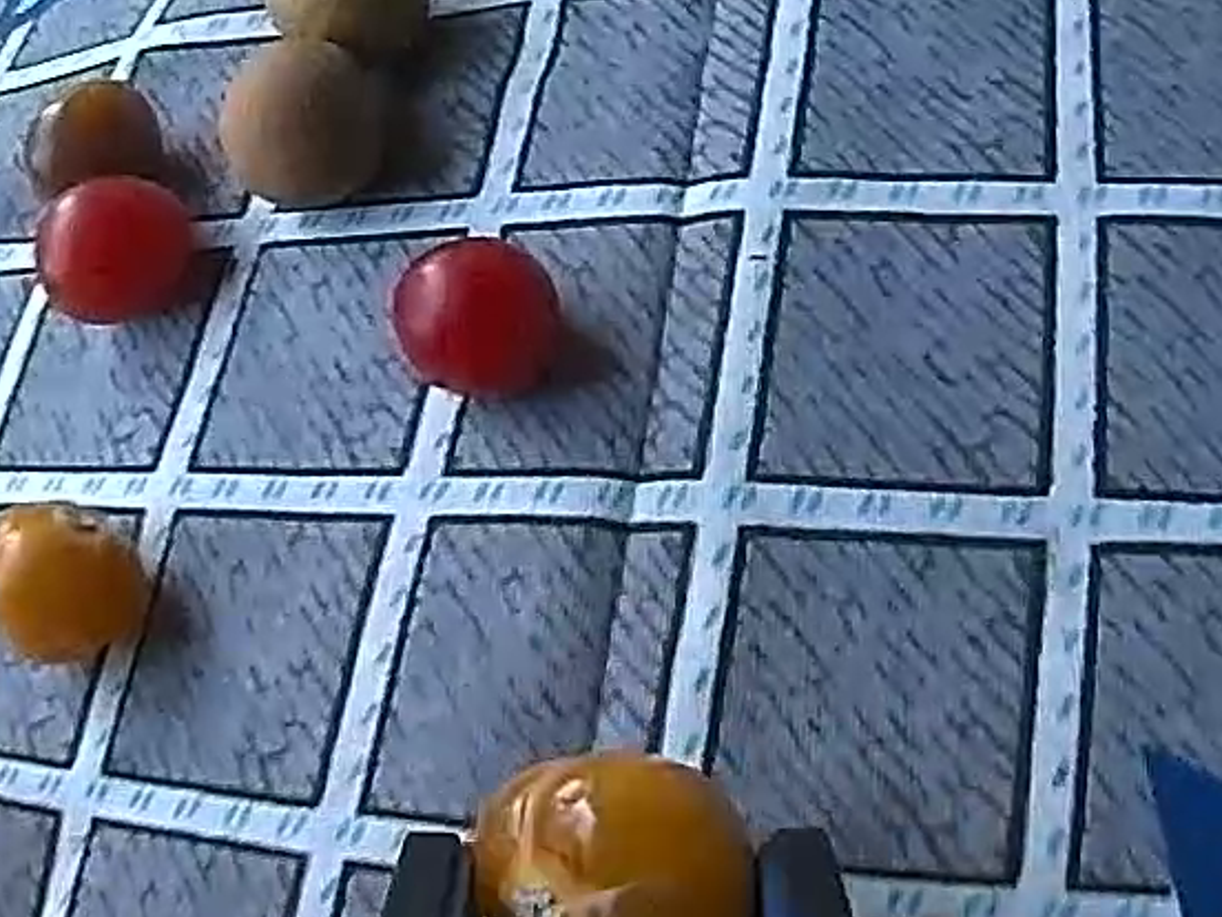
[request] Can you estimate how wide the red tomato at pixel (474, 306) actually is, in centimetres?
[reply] 2.0 centimetres
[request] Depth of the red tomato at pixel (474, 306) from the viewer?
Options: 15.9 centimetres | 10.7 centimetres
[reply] 15.9 centimetres
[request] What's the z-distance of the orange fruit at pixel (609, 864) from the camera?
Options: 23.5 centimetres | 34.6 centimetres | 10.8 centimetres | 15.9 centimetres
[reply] 10.8 centimetres
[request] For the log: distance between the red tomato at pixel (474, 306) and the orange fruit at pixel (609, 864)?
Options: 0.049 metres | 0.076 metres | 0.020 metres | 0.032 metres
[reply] 0.076 metres
